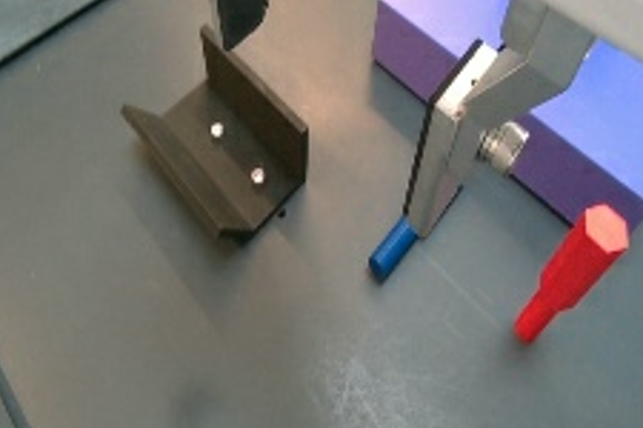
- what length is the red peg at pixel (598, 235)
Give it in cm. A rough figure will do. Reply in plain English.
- The object referred to as the red peg at pixel (598, 235) is roughly 10 cm long.
